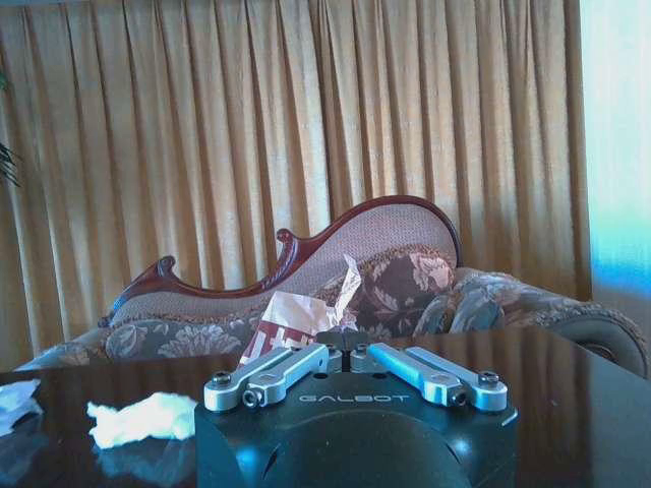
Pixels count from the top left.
The surface at x=570, y=344 further away than the white paper located at x=143, y=419? Return a boolean.

True

Figure out whether the surface at x=442, y=112 or the surface at x=233, y=332 is nearer the camera. Tell me briefly.

Closer: the surface at x=233, y=332

Can you tell if the surface at x=64, y=238 is more than 1 m away from the camera? Return a boolean.

True

So how far away from us is the surface at x=216, y=42 in this picture? Tell me briefly.

I'd say 2.29 m.

Please compute the straight-line distance between the white paper located at x=143, y=419 and the surface at x=301, y=287. Tell me briefly.

About 1.39 m apart.

What depth would a depth sensor at the camera report for the surface at x=224, y=55? Tell me briefly.

Close to 2.30 m.

